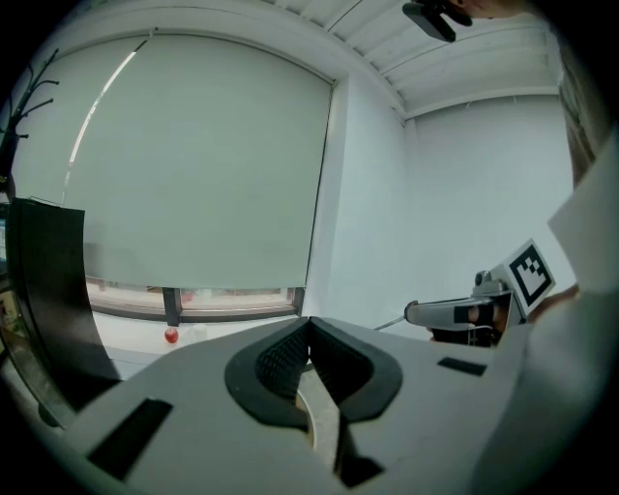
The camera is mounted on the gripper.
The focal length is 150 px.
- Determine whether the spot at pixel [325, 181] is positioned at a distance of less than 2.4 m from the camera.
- Yes.
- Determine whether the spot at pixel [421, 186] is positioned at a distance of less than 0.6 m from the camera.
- No.
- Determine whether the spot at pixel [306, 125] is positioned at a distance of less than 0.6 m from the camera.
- No.
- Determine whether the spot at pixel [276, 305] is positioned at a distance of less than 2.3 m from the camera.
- Yes.
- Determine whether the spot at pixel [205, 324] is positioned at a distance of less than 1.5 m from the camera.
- Yes.
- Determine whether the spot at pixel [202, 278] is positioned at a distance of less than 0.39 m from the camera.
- No.
